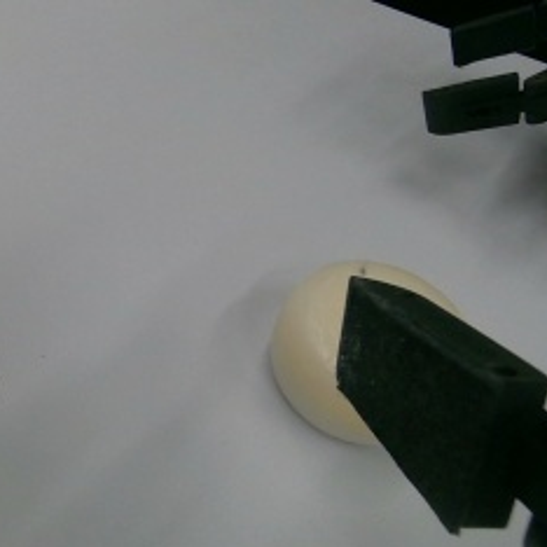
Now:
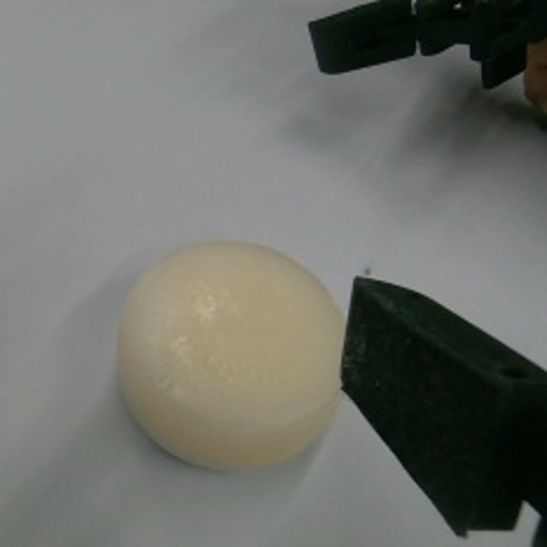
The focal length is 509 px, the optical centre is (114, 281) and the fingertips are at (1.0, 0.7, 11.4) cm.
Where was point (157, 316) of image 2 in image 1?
[313, 320]
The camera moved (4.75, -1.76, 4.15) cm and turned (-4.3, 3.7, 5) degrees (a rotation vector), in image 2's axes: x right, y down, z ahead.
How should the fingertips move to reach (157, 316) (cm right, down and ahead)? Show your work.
In image 1: (313, 320)
Lens distortion: small
With the camera's turn undone = (313, 320) rotated by (4.3, -3.7, -5) degrees = (277, 266)
Disparity in x = 277 - 157 = 120 px
Pixels from centre = 277 - 114 = 163 px
Depth = (focal length * move right - pixels from centre * move ahead) / disparity = (509 * 4.75 - 163 * 4.15) / 120 = (2417.75 - 676.45) / 120 = 1741.3 / 120 = 14.5 cm
Right of the camera = (x - centre x) * depth / focal length = (157 - 114) * 14.5 / 509 = 1.2 cm
Down from the camera = (y - centre y) * depth / focal length = (316 - 281) * 14.5 / 509 = 1.0 cm
From the fingertips = (right, down, depth) - fingertips = (1.2, 1.0, 14.5) - (1.0, 0.7, 11.4) = (0.2, 0.3, 3.1) cm
Between the fingers? no
